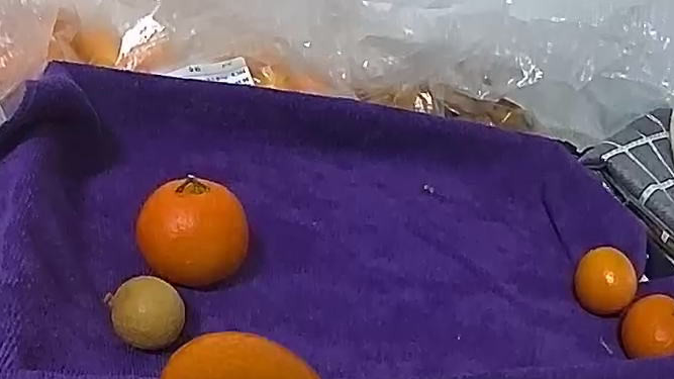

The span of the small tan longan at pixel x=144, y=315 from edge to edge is 0.024 meters.
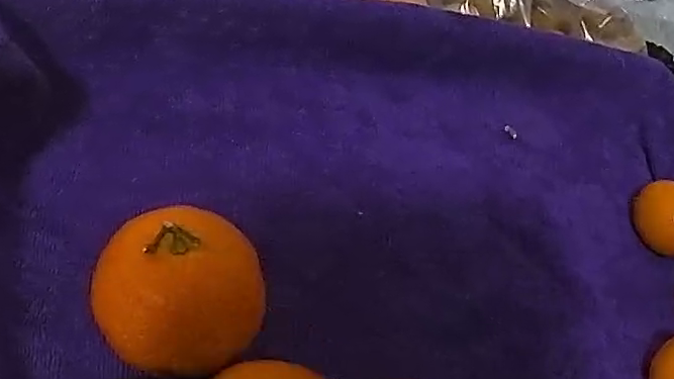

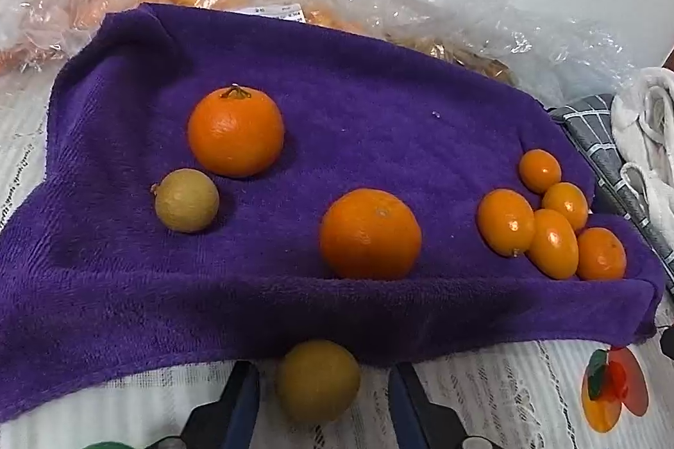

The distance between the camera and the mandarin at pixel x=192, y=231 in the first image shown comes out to 0.221 meters.
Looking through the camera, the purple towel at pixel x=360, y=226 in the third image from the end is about 0.301 meters away.
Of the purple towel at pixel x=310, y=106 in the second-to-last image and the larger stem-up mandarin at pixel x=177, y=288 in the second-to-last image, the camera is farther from the purple towel.
